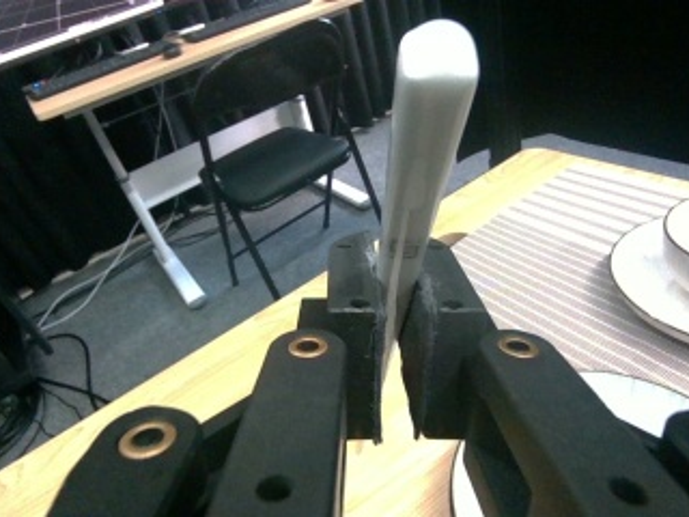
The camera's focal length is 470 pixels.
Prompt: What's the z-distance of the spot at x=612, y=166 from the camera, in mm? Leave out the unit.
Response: 604

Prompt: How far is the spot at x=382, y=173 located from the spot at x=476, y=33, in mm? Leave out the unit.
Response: 762

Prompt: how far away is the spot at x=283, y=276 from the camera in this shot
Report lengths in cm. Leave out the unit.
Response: 160.7

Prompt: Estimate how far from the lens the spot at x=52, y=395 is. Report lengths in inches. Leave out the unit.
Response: 56.5

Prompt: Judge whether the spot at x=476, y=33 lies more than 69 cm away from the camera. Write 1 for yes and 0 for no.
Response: 1

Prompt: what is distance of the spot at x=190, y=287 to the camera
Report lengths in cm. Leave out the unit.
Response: 164.5

